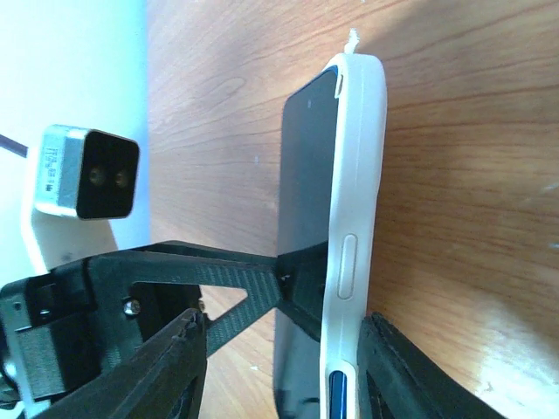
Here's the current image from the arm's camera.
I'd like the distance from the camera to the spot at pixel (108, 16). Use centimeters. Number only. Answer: 52.0
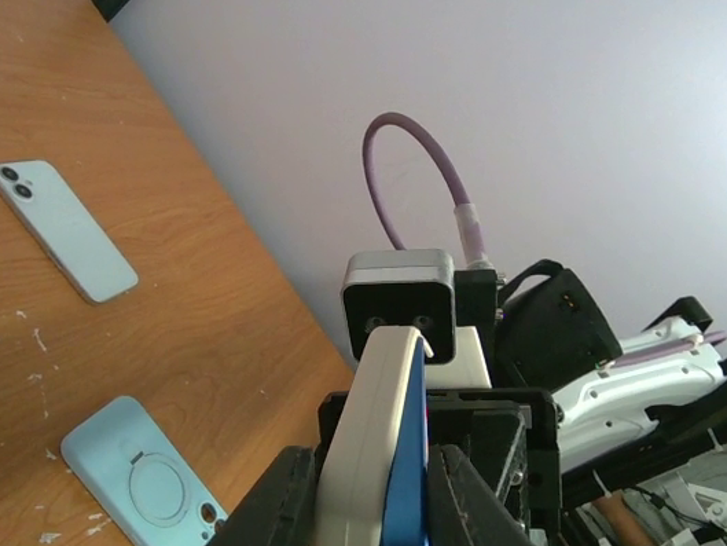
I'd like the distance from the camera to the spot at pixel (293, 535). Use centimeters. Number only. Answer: 6.9
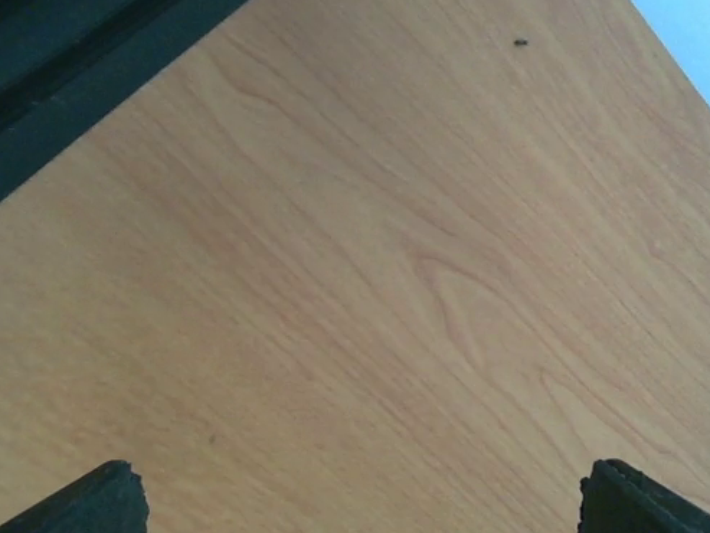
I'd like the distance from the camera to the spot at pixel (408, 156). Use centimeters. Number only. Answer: 21.5
